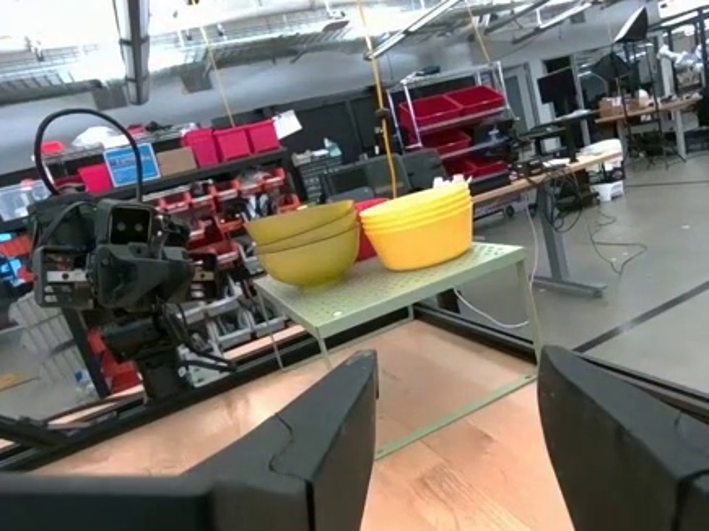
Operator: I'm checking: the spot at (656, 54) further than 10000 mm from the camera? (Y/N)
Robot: N
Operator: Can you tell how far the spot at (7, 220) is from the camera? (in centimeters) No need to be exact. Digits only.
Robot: 250
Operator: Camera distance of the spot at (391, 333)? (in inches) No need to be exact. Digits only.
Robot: 30
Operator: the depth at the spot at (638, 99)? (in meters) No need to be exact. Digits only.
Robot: 5.12
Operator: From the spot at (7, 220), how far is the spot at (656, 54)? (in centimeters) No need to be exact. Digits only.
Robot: 551
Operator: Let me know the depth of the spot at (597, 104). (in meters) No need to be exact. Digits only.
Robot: 5.13
